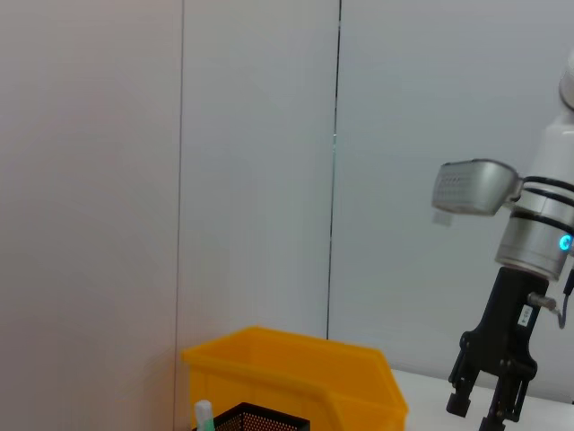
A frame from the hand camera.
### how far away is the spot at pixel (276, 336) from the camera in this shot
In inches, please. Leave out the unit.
27.3

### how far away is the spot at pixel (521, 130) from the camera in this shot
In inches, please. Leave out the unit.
33.9

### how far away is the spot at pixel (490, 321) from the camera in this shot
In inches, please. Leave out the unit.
19.8

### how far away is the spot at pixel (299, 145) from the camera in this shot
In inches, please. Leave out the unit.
35.5

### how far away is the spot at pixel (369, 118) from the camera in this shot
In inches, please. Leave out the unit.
38.2

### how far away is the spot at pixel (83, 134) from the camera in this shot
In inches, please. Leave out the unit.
21.2

